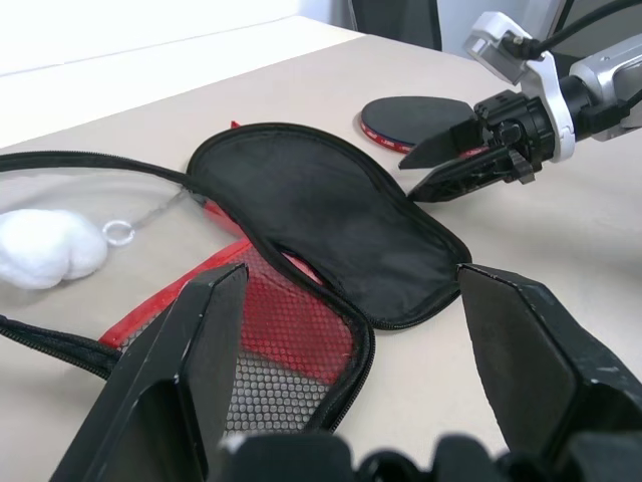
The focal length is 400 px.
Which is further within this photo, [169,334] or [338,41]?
[338,41]

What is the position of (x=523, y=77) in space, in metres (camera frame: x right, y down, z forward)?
(0.143, -0.118, 0.275)

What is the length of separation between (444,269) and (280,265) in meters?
0.120

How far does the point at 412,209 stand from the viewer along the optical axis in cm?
33.3

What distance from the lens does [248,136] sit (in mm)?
407

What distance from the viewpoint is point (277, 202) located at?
0.334 metres

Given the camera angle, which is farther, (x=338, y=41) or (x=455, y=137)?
(x=338, y=41)

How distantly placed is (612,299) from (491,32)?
0.688 feet

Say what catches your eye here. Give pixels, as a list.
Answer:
- small metal ring (117, 233)

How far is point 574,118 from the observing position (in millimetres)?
275

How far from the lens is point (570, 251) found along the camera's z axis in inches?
12.76

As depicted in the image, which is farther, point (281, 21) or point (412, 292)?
point (281, 21)

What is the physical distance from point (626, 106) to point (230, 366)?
320 millimetres

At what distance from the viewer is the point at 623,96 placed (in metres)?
0.268

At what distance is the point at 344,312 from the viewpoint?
238 millimetres

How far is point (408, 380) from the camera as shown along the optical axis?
221 mm

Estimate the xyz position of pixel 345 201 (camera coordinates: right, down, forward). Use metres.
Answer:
(0.022, -0.037, 0.347)

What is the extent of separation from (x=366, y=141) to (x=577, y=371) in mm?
411
